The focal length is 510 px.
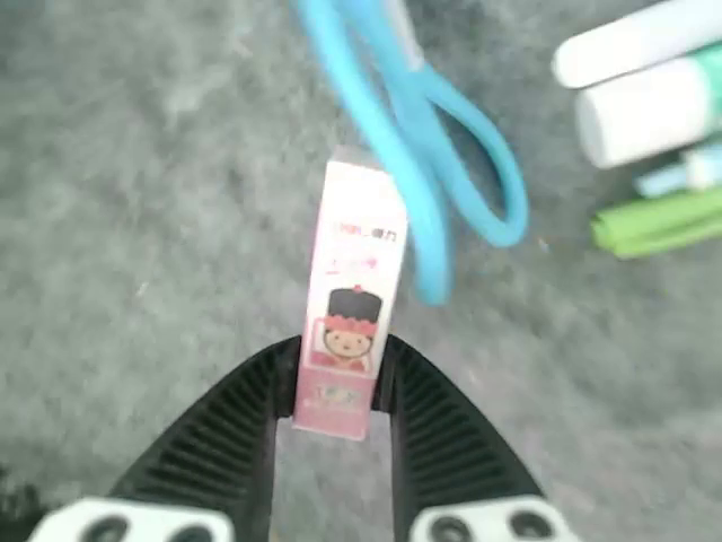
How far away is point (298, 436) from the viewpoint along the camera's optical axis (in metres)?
0.18

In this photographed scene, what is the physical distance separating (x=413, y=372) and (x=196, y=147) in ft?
0.26

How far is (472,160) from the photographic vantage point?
0.13m

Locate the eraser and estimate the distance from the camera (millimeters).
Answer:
(343,306), 113 millimeters

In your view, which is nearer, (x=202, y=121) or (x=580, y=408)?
(x=202, y=121)

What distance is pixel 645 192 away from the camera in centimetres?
13.1

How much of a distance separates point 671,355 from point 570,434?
42 millimetres

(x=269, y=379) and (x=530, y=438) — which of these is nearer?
(x=269, y=379)

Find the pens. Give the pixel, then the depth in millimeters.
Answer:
[648, 107], 112 millimeters

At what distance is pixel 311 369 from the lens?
4.72 inches

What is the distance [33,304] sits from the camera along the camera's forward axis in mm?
158

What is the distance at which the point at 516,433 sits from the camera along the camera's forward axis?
175 mm

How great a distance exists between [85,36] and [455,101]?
0.295 ft

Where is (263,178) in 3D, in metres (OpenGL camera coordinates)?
(-0.029, 0.025, -0.137)

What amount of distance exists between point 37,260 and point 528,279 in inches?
5.69

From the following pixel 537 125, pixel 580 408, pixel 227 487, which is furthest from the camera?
pixel 580 408

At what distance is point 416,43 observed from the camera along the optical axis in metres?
0.12

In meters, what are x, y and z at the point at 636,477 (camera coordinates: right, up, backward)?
(0.096, -0.074, -0.184)

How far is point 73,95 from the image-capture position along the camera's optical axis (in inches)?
5.05
